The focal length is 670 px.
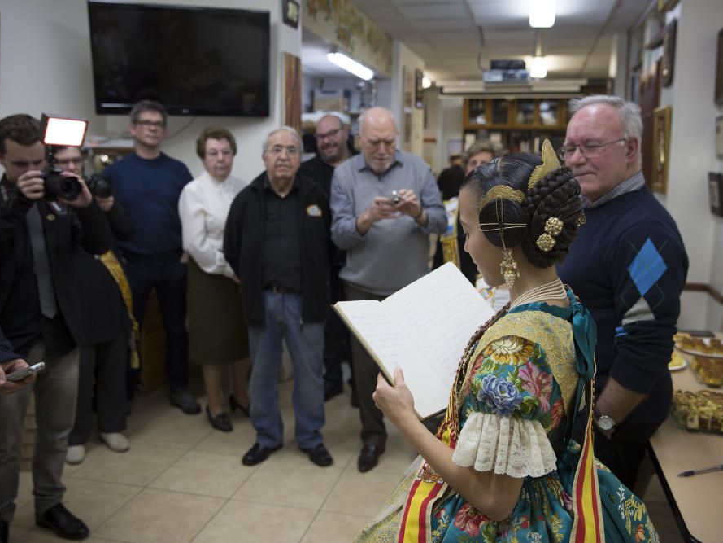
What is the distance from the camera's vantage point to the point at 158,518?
2868 millimetres

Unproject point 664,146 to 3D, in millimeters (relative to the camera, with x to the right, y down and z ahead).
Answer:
(2134, -877, 4712)

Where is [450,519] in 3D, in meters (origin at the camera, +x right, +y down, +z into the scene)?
(0.16, 0.46, 1.24)

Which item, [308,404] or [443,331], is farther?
[308,404]

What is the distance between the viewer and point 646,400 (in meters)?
1.92

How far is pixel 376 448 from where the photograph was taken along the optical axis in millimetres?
3415

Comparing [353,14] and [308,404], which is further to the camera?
[353,14]

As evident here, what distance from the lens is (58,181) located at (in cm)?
241

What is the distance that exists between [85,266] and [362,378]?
1.41 m

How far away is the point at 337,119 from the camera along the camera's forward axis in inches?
172

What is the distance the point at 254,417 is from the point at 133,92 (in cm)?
228

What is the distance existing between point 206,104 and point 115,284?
69.8 inches

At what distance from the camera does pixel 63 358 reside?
8.45 feet

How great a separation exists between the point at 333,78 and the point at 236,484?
8.42 m

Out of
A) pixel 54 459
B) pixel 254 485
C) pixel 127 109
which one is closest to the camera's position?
pixel 54 459

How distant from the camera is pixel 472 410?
3.83ft

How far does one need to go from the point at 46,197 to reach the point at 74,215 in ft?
0.88

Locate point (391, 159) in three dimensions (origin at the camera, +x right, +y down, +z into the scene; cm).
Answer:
(15, -56, 340)

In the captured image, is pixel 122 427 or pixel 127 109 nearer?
pixel 122 427

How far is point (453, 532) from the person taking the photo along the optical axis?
122 cm

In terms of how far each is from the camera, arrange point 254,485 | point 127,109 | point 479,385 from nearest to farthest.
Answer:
point 479,385
point 254,485
point 127,109

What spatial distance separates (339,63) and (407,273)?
4.59 m

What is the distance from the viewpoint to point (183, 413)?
161 inches
